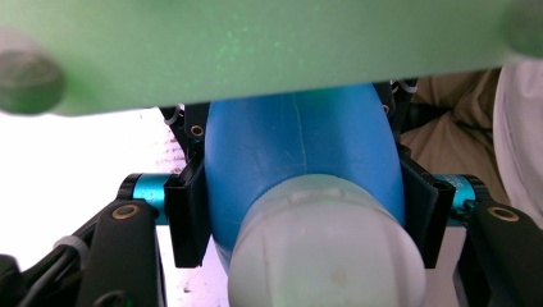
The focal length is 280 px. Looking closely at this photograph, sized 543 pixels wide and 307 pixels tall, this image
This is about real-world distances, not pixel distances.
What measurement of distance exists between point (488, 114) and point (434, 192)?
425 millimetres

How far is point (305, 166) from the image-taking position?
0.08m

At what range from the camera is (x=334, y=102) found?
0.08 meters

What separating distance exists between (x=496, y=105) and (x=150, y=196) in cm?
46.3

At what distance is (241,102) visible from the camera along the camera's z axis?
86 mm

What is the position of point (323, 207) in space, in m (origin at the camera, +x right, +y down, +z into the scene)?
(0.011, 0.012, 0.061)

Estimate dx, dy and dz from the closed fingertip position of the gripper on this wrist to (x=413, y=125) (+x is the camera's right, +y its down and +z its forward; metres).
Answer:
(0.257, -0.059, 0.408)

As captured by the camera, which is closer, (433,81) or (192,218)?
(192,218)

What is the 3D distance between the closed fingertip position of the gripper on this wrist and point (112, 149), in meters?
0.28

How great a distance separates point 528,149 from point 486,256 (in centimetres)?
42.1

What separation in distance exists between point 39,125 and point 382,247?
388mm

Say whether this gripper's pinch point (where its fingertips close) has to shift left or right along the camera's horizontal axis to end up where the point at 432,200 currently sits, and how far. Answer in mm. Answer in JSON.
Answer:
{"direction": "right", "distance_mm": 35}

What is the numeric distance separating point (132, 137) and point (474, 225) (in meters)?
0.32

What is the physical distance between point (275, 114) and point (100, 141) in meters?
0.30

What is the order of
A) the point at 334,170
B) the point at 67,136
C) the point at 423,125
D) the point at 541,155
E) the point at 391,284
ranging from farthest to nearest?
the point at 423,125
the point at 541,155
the point at 67,136
the point at 334,170
the point at 391,284

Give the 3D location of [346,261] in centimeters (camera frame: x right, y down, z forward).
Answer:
(1.4, 2.1, 5.3)

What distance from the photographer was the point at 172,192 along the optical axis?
0.258 feet

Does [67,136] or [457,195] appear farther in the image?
[67,136]

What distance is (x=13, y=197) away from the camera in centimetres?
32.4

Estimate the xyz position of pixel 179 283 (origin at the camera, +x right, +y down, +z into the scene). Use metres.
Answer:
(-0.110, 0.156, 0.331)

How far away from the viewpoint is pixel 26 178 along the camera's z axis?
0.32 metres

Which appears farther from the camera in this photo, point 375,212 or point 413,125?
point 413,125

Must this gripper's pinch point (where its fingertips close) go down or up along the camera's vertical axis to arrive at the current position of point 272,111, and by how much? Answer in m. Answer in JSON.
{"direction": "up", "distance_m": 0.020}

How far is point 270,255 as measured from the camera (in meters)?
0.06

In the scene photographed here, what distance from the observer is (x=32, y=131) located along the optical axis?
0.31 meters

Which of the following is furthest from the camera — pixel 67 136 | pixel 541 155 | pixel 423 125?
pixel 423 125

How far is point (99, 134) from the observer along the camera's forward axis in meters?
0.31
